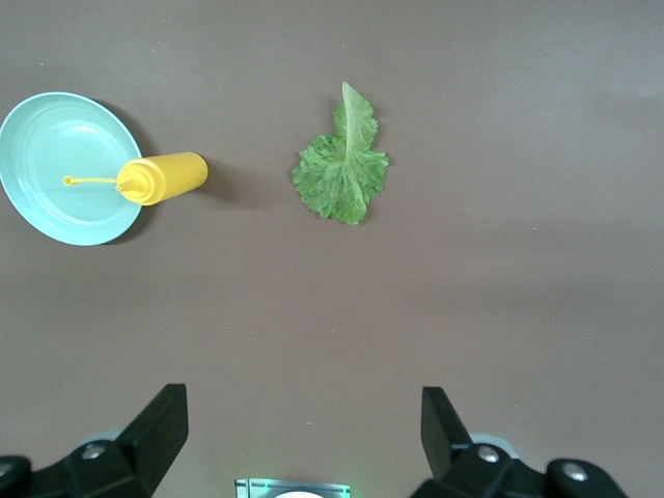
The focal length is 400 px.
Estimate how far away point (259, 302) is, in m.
0.590
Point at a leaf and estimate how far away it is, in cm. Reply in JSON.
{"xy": [337, 176], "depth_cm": 52.0}
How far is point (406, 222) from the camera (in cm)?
54.6
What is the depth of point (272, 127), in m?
0.519
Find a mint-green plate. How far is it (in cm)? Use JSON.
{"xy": [58, 134], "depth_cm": 52.7}
